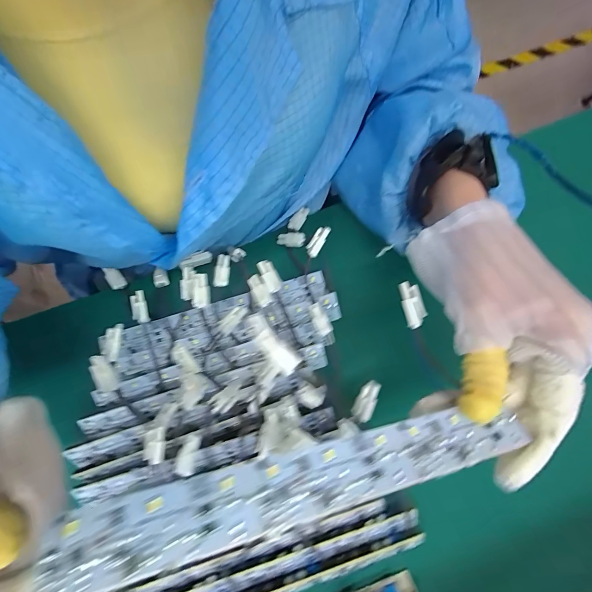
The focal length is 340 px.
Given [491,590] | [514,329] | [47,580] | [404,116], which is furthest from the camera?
[491,590]

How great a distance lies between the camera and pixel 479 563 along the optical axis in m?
0.396

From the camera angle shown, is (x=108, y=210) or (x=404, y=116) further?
(x=404, y=116)

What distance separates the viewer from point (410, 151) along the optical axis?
229 mm

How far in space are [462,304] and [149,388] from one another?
23.4 centimetres

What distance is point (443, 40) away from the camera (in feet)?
0.838

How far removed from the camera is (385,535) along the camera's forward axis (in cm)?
25.0

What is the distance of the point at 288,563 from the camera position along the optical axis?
24.2 centimetres

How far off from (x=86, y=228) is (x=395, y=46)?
233 mm

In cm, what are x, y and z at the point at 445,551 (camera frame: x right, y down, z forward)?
(18.6, 31.7, 42.2)

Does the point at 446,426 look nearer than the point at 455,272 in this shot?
Yes

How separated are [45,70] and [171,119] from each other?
0.051 meters

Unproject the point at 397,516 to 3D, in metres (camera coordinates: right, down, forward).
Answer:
(0.073, 0.160, 0.246)

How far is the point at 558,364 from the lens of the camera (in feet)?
0.519

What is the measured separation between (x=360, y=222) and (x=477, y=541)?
0.410 m

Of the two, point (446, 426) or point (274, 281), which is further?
point (274, 281)

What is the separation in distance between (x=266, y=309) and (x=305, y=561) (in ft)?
0.610

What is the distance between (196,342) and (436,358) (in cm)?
18.8

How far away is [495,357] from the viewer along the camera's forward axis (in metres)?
0.169

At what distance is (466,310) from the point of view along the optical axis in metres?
0.175

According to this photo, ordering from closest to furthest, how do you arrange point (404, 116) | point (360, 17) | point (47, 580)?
1. point (47, 580)
2. point (360, 17)
3. point (404, 116)

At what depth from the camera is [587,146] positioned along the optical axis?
0.591 m

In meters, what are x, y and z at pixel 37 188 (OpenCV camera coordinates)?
(-0.124, -0.052, 0.163)
